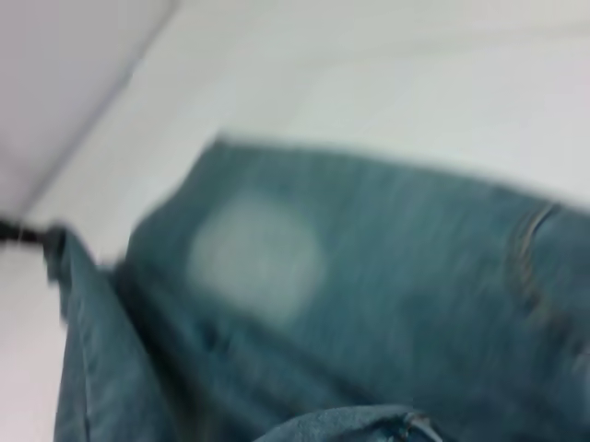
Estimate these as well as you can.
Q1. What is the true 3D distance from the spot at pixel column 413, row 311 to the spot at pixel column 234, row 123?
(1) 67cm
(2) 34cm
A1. 2

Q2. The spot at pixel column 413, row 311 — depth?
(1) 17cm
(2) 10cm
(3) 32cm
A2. 3

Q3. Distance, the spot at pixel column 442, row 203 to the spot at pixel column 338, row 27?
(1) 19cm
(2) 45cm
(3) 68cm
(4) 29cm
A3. 4

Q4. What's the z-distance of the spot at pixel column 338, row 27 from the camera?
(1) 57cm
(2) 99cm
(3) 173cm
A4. 1

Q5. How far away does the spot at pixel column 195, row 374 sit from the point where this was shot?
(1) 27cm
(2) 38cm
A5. 2

